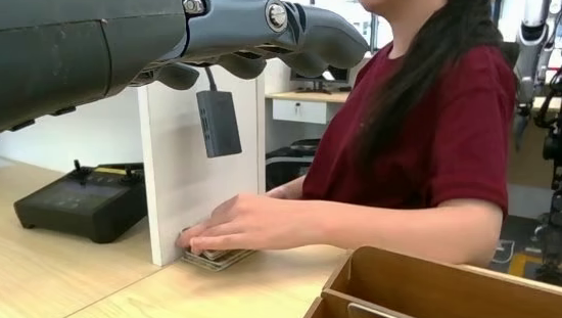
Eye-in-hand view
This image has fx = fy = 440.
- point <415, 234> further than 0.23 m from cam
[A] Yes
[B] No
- [A] Yes
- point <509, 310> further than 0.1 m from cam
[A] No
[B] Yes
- [B] Yes
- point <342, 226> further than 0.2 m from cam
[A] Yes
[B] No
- [A] Yes
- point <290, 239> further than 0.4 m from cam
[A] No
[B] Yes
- [B] Yes
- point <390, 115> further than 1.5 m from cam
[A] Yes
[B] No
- [B] No
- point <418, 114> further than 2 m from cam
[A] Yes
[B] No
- [B] No
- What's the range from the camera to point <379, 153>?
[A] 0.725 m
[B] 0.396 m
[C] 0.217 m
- [A] 0.725 m
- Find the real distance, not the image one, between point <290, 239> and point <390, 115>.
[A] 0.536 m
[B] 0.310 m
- [B] 0.310 m
